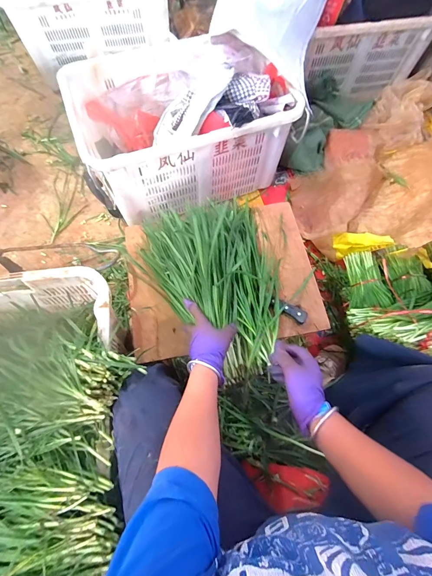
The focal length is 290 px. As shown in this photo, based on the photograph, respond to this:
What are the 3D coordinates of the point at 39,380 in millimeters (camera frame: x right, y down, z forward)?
(-308, 161, 510)

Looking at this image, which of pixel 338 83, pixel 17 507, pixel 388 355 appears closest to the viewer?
pixel 17 507

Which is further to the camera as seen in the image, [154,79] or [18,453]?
[154,79]

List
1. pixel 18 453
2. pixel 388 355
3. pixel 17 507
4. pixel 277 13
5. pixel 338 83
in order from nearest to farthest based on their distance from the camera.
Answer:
pixel 17 507 → pixel 18 453 → pixel 388 355 → pixel 277 13 → pixel 338 83

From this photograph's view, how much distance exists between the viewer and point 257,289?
67.0 cm

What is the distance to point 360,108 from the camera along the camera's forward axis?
1218 millimetres

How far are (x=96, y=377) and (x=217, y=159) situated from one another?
0.749 meters

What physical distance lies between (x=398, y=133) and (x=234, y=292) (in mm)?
1163

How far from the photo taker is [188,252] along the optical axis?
0.657 meters

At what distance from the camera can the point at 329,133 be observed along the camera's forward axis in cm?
121.4

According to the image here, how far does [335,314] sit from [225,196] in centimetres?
58.4

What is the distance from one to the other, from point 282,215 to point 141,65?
2.407 ft

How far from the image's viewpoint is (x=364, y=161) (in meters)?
1.088

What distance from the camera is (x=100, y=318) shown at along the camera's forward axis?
1.967ft

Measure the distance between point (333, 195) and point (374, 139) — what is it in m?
0.340

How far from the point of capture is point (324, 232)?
106.3 cm

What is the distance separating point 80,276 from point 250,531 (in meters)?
0.548

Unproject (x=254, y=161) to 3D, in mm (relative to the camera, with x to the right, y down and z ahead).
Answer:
(132, -437, 1008)

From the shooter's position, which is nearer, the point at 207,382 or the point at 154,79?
the point at 207,382

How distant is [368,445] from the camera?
39.5 cm

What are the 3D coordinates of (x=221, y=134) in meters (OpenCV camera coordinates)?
(0.017, -0.443, 0.844)

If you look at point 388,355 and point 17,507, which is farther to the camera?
point 388,355

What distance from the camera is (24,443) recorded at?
1.661 ft
